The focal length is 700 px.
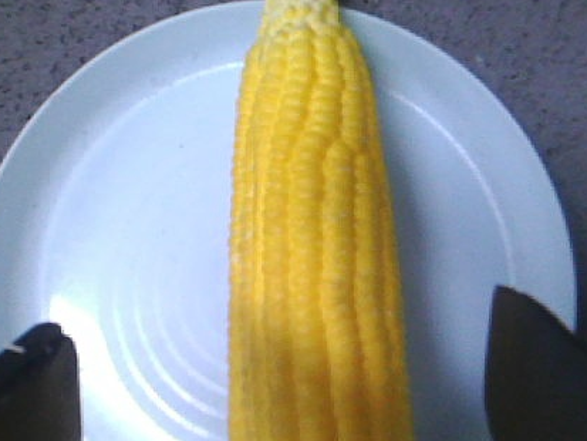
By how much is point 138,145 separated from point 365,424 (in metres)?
0.122

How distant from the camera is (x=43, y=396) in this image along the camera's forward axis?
10.0cm

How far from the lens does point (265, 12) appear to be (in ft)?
0.703

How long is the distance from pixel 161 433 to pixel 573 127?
0.167 meters

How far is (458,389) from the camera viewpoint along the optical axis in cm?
22.3

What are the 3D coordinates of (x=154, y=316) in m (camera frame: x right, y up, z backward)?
(-0.046, -0.032, -0.233)

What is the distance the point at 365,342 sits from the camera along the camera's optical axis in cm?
18.6

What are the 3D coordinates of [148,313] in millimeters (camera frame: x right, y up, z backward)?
(-48, -31, -234)

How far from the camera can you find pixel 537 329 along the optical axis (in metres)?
0.105

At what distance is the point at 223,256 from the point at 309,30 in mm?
80

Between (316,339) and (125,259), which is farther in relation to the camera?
(125,259)

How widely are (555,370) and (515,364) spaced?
0.49 inches

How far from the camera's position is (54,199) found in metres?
0.238

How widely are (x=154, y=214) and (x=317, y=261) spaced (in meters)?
0.077

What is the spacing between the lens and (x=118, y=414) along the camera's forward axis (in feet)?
0.749

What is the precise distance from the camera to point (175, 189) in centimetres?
24.0

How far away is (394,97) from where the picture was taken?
0.771 ft

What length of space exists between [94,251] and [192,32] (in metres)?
0.082

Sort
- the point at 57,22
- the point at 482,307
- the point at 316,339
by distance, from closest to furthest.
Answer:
the point at 316,339, the point at 482,307, the point at 57,22

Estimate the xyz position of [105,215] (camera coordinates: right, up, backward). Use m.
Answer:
(-0.065, 0.002, -0.240)

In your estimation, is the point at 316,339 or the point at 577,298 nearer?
the point at 316,339

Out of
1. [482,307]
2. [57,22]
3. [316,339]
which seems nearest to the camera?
[316,339]
